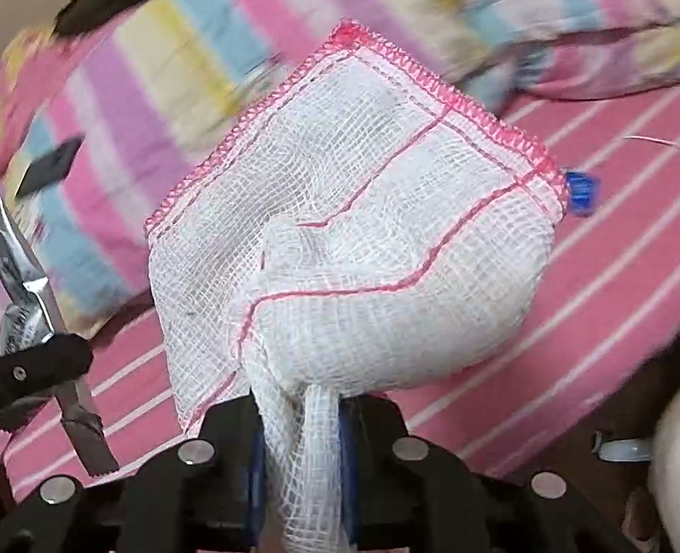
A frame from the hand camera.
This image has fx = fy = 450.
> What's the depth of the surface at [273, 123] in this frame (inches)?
Roughly 5.1 in.
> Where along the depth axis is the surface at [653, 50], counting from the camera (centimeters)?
Roughly 48.7 cm.
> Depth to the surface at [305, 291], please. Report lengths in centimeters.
Roughly 10.5 cm.
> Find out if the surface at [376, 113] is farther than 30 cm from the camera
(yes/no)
No.
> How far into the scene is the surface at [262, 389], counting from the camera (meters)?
Roughly 0.098 m.
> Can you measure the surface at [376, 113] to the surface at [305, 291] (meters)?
Roughly 0.056 m.
